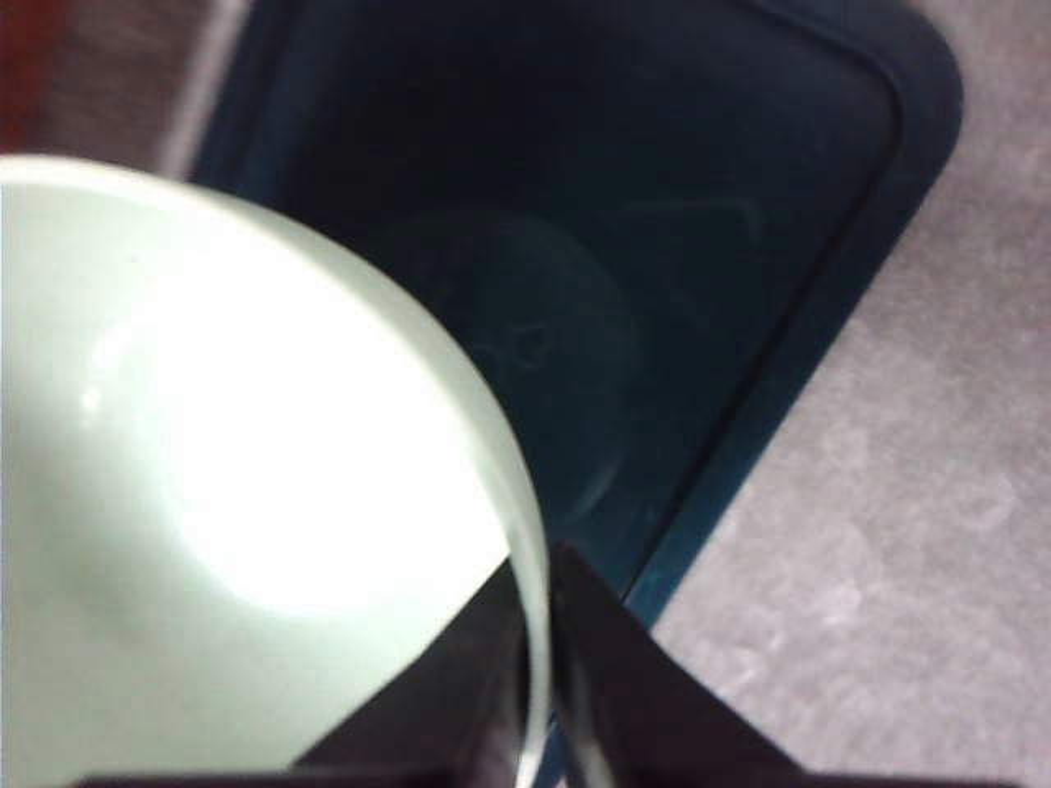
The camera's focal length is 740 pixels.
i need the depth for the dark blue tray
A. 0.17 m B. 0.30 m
A.

